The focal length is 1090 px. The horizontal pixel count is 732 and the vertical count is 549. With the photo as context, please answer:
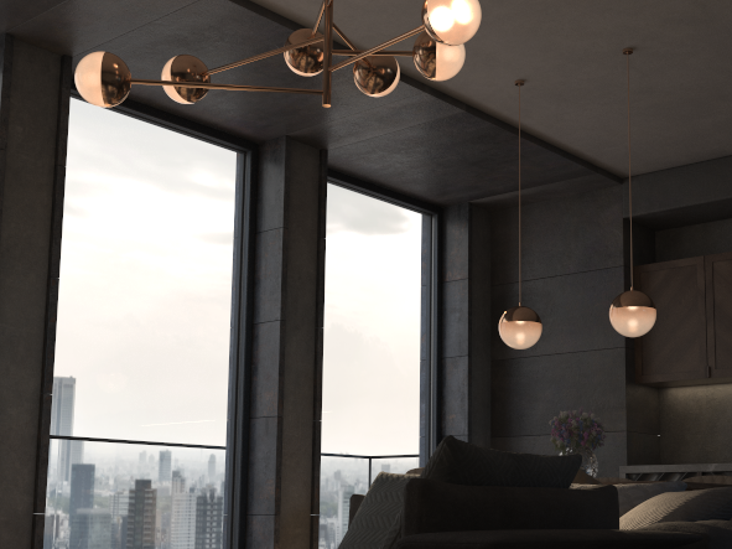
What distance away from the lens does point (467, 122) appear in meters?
6.80

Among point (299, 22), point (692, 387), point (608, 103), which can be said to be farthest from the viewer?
point (692, 387)

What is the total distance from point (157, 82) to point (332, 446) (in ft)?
13.1

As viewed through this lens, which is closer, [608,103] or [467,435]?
[608,103]

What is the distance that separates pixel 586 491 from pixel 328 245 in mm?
5199

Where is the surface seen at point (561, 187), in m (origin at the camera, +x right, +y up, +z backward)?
(1.45, 0.64, -8.07)

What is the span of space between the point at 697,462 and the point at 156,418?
12.6 feet

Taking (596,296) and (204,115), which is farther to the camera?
(596,296)

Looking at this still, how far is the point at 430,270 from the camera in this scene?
27.9 ft

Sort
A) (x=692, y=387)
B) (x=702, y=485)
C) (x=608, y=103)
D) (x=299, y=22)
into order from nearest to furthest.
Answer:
(x=702, y=485)
(x=299, y=22)
(x=608, y=103)
(x=692, y=387)

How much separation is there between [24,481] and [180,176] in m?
2.18

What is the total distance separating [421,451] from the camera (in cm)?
815

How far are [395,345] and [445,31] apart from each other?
15.7 ft

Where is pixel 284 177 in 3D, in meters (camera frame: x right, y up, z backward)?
(-0.51, 0.61, -7.08)

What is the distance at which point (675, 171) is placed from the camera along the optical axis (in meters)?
7.67

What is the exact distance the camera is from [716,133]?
22.9ft

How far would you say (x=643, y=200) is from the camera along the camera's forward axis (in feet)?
25.6

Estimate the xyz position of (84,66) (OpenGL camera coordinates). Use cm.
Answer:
(-96, 71, -389)

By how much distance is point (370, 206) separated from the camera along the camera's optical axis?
810 cm

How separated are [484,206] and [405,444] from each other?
1986 millimetres

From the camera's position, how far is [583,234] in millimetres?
8106

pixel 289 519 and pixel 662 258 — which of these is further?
pixel 662 258

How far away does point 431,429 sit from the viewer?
8268mm
